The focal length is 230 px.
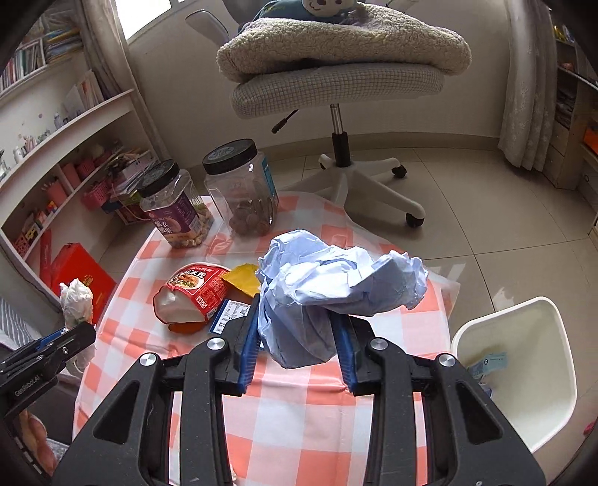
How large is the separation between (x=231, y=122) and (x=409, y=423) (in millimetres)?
1327

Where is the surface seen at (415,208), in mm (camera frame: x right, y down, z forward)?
(356, -112, 638)

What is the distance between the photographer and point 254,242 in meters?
0.408

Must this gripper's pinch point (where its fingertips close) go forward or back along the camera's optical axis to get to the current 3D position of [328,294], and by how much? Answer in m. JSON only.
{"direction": "back", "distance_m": 0.038}

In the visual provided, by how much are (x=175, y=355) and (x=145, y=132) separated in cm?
130.5

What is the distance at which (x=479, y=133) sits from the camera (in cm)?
91.0

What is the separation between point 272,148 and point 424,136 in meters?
0.851

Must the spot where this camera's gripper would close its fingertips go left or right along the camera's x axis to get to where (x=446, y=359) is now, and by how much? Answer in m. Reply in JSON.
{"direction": "right", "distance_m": 0.051}

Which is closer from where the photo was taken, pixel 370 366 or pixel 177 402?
pixel 370 366

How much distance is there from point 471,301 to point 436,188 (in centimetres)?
51.5

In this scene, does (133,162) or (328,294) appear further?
(133,162)

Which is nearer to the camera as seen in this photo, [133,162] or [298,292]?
[298,292]

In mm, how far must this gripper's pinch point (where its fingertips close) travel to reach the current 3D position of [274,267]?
31

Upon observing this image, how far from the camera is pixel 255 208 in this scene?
0.388 m

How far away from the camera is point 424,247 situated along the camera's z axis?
0.634 meters

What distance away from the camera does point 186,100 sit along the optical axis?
3.196 feet

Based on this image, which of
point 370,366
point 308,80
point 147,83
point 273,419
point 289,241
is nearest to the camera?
point 370,366

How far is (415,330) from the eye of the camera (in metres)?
0.243

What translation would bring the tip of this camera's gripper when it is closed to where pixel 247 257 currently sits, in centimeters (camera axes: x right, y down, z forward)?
(-8.8, -1.5, 25.7)

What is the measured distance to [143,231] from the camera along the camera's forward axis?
1103mm

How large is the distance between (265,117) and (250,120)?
0.084 m

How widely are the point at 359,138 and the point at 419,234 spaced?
69.1 cm

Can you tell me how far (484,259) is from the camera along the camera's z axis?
547 mm

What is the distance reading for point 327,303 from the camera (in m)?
0.090

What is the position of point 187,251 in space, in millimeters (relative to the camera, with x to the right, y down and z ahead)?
(-234, 15, 441)

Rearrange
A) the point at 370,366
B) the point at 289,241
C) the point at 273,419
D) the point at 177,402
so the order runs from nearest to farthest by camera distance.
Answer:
the point at 370,366 < the point at 289,241 < the point at 273,419 < the point at 177,402

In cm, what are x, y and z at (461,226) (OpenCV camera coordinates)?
(55.9, -6.2, 65.3)
